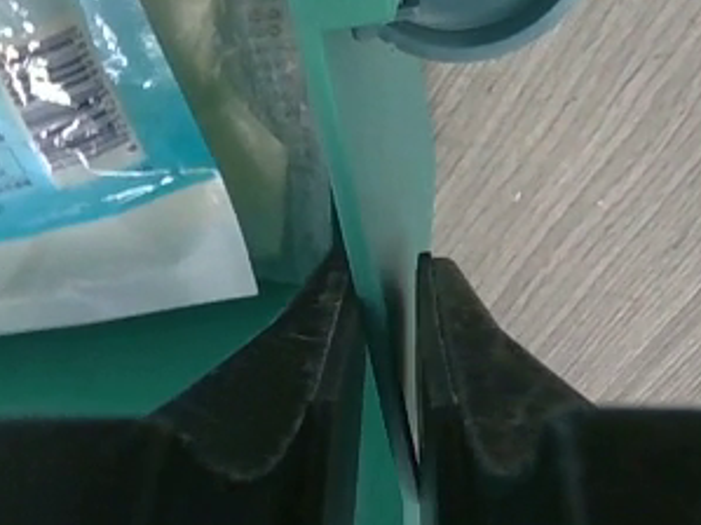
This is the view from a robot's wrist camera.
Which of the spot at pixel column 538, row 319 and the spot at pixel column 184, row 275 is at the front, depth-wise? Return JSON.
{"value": "spot at pixel column 184, row 275"}

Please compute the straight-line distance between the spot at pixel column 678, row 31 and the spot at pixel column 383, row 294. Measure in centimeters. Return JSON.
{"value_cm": 13.5}

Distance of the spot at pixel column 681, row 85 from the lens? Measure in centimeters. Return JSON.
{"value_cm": 22.4}

